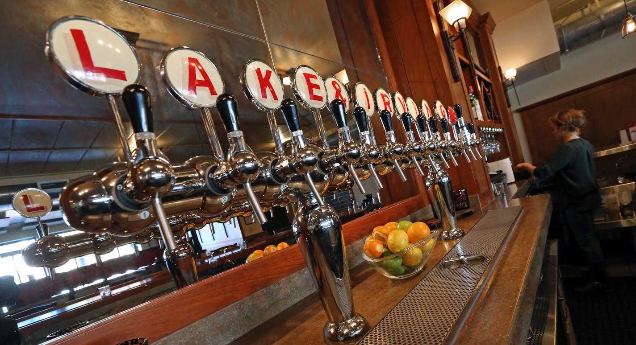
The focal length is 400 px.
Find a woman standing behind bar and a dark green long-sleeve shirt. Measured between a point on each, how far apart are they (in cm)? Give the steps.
Woman standing behind bar: pixel (576, 187), depth ≈ 322.3 cm
Dark green long-sleeve shirt: pixel (574, 174), depth ≈ 324.5 cm
Difference in the image plane ≈ 11.4 cm
Depth difference = 324.5 − 322.3 = 2.2 cm
Distance = √(difference in the image plane² + depth difference²) = √(11.4² + 2.2²) = 11.6 cm
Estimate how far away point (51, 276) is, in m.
0.956
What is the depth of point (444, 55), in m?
3.098
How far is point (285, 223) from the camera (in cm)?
173.1
